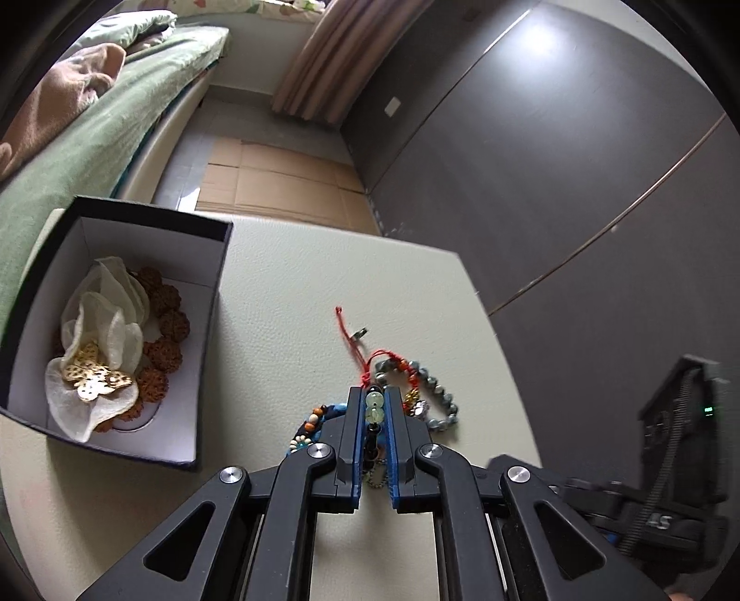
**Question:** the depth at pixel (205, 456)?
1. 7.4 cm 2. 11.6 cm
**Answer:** 2

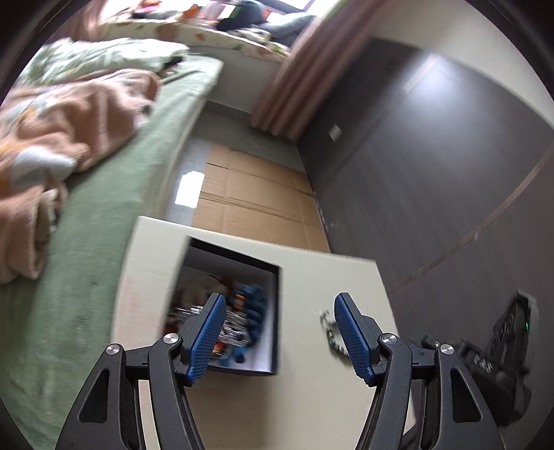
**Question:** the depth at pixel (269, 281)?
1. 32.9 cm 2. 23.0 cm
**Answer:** 2

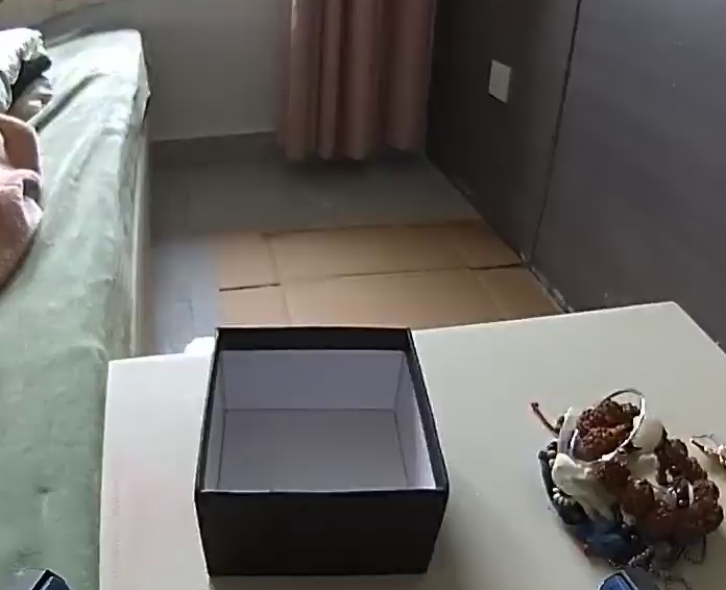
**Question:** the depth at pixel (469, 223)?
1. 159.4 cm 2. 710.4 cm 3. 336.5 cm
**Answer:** 1

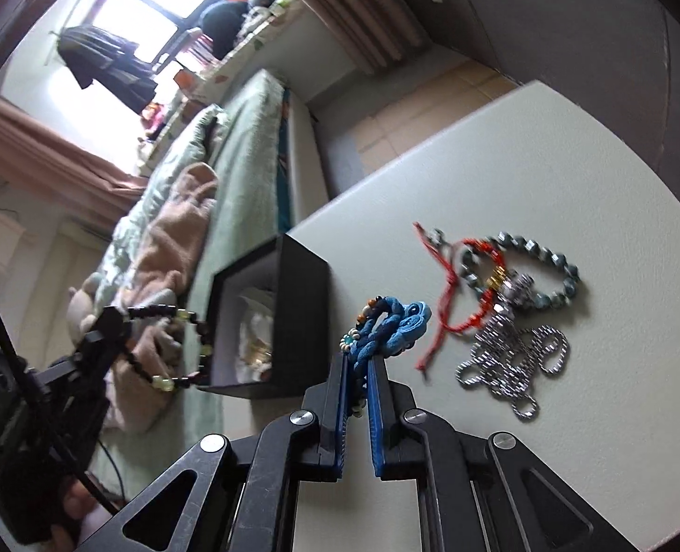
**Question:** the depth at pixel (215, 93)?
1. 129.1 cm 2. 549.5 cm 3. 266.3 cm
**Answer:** 1

